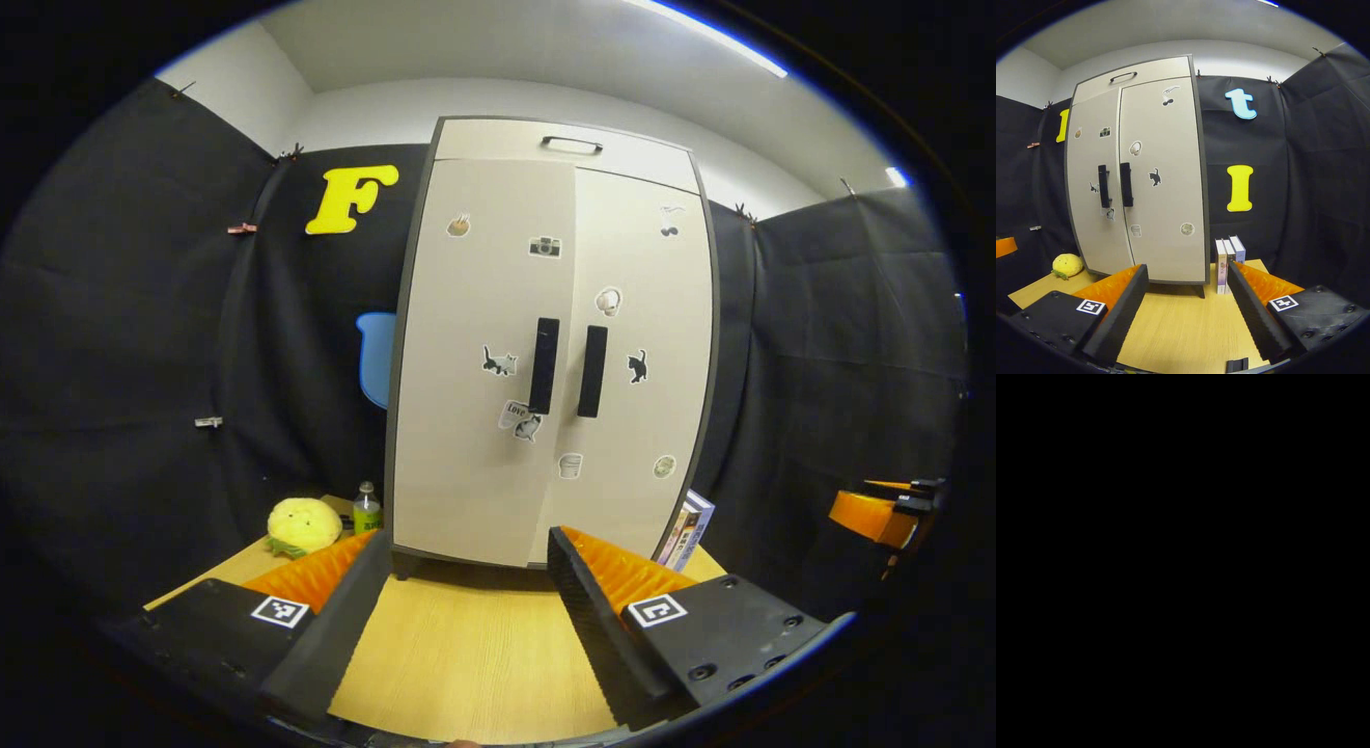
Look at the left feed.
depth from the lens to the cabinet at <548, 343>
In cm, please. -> 42.2 cm, roughly.
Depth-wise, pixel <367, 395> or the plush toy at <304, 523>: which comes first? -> The plush toy at <304, 523> is nearer.
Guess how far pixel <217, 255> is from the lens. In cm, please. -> 66.9 cm.
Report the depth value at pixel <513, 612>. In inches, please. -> Approximately 19.0 in.
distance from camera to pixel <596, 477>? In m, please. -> Roughly 0.490 m from the viewpoint.
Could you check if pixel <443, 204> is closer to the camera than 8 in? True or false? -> false
